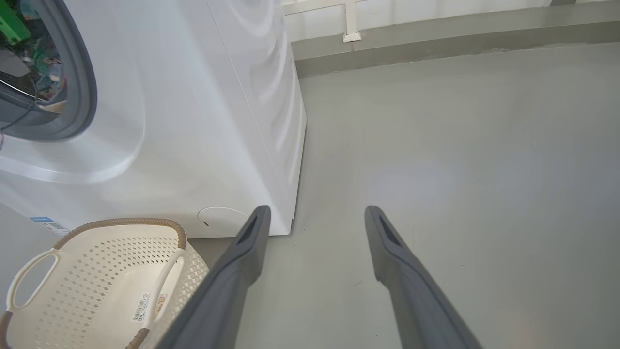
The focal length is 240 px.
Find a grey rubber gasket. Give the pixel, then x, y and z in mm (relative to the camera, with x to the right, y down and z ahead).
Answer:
(85, 87), at (-246, -94, 252)

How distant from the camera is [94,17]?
20.0 cm

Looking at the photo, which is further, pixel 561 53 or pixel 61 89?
pixel 561 53

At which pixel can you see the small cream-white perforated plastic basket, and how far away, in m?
(97, 261), 0.434 m

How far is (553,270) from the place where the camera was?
1.075 feet

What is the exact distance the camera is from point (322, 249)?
42.3cm

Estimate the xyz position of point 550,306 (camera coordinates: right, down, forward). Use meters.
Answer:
(0.325, 0.179, 0.300)

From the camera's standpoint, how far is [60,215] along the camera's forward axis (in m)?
0.44

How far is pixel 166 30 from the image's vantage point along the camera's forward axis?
7.49 inches

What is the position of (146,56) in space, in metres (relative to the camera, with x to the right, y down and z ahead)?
(-0.144, -0.104, 0.207)

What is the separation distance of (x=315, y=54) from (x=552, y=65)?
0.74 m

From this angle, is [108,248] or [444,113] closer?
[108,248]

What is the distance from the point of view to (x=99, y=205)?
398mm

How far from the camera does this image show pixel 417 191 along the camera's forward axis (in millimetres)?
471

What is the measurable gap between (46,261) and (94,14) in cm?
41.5

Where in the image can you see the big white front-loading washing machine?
(193, 97)

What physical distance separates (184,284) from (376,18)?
3.420ft

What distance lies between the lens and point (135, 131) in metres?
0.29

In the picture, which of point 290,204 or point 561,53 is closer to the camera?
point 290,204

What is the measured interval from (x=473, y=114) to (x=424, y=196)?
30.3 cm
